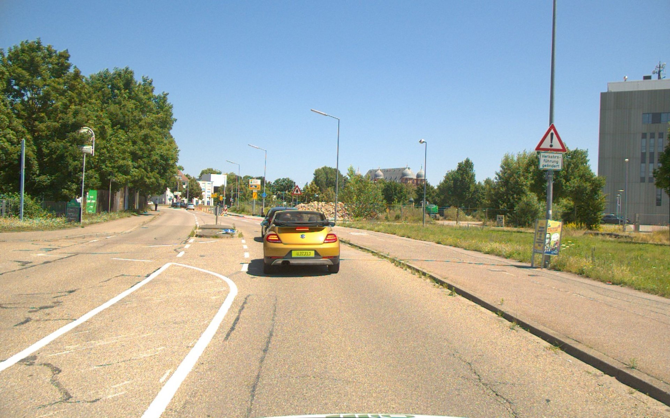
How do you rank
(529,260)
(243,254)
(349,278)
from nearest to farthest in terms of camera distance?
1. (349,278)
2. (529,260)
3. (243,254)

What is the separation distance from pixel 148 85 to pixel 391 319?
179ft

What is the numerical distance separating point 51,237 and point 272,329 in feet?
63.5

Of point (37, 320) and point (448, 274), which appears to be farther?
point (448, 274)

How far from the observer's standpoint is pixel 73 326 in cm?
718

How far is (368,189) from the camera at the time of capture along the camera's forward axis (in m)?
69.3

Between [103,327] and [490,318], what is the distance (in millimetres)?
5196

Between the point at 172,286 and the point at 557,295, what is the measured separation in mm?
7152

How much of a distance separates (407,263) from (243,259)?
4772 mm

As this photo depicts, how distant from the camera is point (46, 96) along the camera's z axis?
100.0 feet

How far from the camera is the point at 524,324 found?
7552mm

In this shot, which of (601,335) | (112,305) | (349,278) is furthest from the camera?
(349,278)

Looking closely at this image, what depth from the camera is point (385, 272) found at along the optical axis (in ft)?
44.7

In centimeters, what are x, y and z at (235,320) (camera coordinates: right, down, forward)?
(-143, 150, 768)

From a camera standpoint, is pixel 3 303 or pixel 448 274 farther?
pixel 448 274

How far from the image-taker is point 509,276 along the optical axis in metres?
12.7

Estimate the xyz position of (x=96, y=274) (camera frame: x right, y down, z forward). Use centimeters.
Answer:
(-549, 148, 1266)

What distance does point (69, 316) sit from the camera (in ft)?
25.7

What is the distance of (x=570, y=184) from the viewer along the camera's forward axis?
4197 cm

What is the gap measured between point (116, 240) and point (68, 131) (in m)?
11.6

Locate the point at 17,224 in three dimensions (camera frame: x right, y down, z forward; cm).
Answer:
(-1496, 84, 2611)

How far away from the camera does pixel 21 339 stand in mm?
6496

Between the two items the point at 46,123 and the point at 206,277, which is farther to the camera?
the point at 46,123
